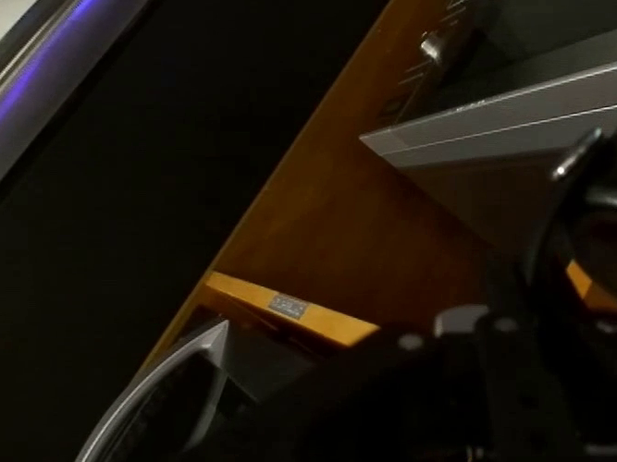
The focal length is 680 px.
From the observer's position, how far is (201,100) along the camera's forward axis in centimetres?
84.5

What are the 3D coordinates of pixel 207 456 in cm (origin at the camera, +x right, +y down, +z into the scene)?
(-1.3, 3.1, 9.5)

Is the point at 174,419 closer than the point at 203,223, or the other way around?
the point at 174,419

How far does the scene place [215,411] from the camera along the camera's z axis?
692mm

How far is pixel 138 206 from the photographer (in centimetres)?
82.6

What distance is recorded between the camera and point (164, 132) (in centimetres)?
83.3

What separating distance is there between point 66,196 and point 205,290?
0.19m

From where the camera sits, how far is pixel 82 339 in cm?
80.8

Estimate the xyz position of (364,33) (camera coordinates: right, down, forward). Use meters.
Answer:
(0.076, -0.264, 0.904)

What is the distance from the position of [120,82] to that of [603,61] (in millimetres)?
573

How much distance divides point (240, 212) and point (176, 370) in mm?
237

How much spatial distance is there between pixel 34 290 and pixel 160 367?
0.20 metres

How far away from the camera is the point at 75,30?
2.652 ft

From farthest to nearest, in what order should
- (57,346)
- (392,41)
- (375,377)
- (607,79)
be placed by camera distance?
(392,41)
(57,346)
(607,79)
(375,377)

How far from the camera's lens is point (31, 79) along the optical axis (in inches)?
31.30

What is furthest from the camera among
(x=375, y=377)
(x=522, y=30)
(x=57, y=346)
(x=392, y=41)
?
(x=392, y=41)

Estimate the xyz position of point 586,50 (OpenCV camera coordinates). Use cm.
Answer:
(19.3, -12.7, 45.3)

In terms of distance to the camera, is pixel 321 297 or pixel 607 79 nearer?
pixel 607 79

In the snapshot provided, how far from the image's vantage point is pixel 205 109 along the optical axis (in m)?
0.85

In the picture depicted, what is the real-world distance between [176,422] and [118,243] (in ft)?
0.76

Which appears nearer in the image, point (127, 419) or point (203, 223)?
point (127, 419)

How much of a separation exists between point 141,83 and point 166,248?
19.5cm

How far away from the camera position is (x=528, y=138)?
0.55m
